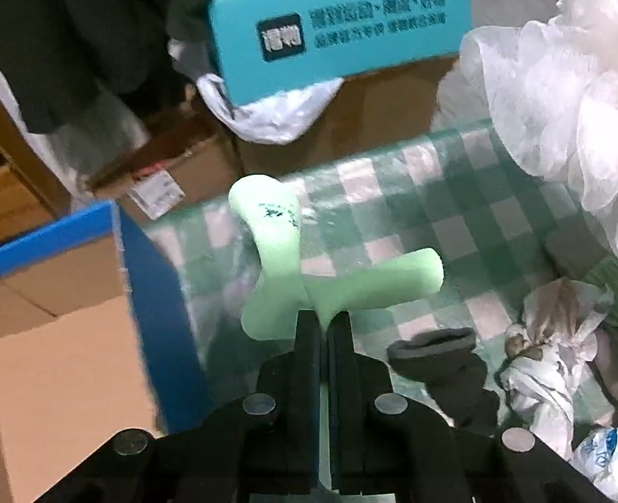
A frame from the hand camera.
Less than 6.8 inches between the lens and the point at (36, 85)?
no
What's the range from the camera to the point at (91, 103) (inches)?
Depth: 18.1 inches.
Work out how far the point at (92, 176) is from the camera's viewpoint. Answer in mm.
About 673 millimeters from the camera.
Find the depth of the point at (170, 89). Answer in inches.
Close to 29.4 inches.
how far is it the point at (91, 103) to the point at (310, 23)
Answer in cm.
29.9 centimeters or so.
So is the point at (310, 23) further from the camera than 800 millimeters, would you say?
no
